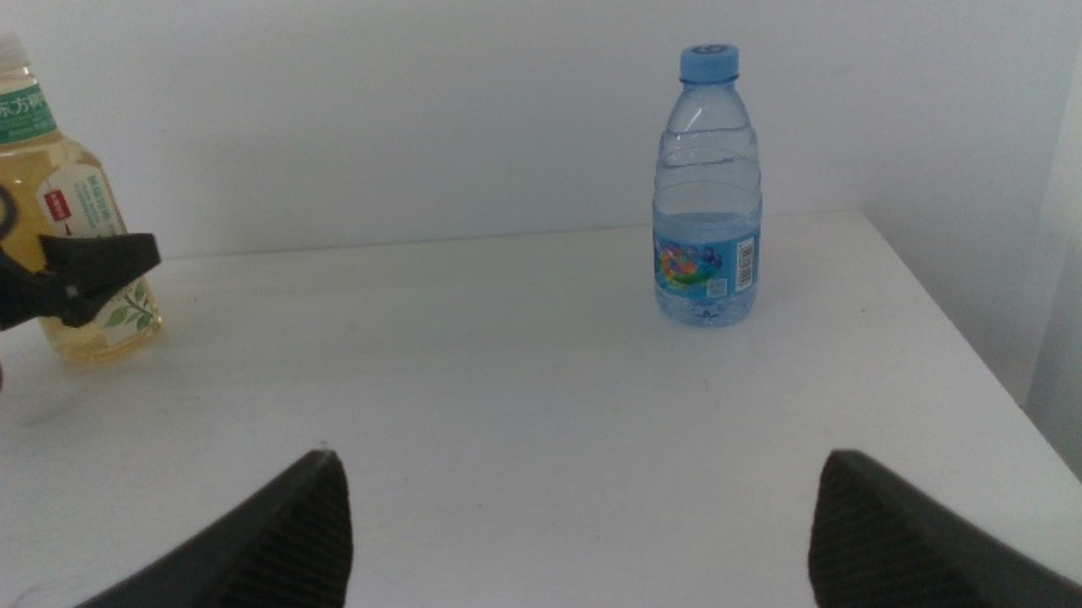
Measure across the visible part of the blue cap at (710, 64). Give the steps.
True span ~ 3.1 cm
Edge pixels: (680, 64), (737, 64)
Span in pixels = 737 - 680 = 57 px
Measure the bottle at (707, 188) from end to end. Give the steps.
True span ~ 16.5 cm
Edge pixels: (707, 46), (707, 325)
Span in pixels = 325 - 46 = 279 px
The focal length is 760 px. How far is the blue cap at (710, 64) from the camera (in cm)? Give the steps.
Depth = focal length * true span / span in pixels = 760 * 3.1 / 57 = 41.3 cm
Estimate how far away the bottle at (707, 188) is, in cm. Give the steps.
Depth = focal length * true span / span in pixels = 760 * 16.5 / 279 = 44.9 cm
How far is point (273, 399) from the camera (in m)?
0.458
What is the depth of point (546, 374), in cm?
45.5
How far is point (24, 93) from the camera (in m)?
0.448
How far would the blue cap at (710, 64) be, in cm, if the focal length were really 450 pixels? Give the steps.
Depth = focal length * true span / span in pixels = 450 * 3.1 / 57 = 24.5 cm
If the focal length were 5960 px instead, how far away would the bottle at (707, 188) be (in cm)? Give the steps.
Depth = focal length * true span / span in pixels = 5960 * 16.5 / 279 = 352.5 cm
